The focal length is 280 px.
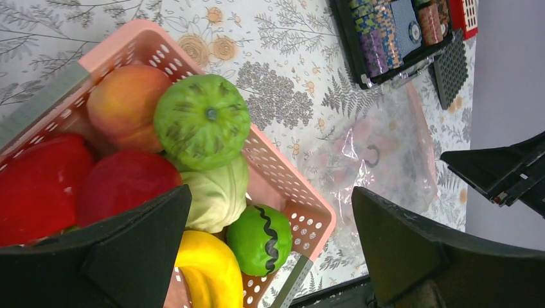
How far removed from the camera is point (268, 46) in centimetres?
37.2

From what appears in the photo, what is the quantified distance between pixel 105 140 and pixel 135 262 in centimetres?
20.6

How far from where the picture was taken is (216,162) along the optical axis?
8.34 inches

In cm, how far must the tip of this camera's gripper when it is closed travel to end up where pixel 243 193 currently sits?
12.9

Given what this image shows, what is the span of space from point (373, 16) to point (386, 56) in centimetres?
6.5

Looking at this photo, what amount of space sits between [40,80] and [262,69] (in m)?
0.236

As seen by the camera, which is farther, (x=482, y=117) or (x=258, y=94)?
(x=482, y=117)

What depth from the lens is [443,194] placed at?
2.123ft

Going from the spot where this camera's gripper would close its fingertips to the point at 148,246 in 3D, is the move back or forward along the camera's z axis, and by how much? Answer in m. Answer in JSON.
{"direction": "back", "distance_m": 0.049}

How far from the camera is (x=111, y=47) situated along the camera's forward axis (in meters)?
0.203

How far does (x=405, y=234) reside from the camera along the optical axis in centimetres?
8.9

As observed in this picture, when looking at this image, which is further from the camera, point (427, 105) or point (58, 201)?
point (427, 105)

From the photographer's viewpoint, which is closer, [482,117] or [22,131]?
[22,131]

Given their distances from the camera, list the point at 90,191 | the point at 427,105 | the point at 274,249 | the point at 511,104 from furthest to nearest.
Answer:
1. the point at 511,104
2. the point at 427,105
3. the point at 274,249
4. the point at 90,191

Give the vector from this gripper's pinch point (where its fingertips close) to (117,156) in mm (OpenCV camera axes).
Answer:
(-107, -19, 41)

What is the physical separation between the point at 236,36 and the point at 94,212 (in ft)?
0.866

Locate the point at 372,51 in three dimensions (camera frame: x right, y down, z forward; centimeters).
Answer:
(15.3, -16.4, 42.5)

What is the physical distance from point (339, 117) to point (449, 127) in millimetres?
367

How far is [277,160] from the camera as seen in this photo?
0.295m

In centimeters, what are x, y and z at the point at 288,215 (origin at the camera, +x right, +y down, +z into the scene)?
(2.0, 8.2, 38.3)

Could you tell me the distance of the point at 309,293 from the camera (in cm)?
43.5

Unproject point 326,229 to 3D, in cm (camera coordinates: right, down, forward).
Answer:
(6.4, 8.7, 33.2)

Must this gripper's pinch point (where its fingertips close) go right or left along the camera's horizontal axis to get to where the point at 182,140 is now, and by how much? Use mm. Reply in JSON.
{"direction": "left", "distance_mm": 61}

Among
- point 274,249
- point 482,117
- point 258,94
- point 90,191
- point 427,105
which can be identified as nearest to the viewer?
point 90,191

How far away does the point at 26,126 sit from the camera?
7.04 inches

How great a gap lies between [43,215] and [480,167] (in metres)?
0.480

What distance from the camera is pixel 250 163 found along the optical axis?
1.157ft
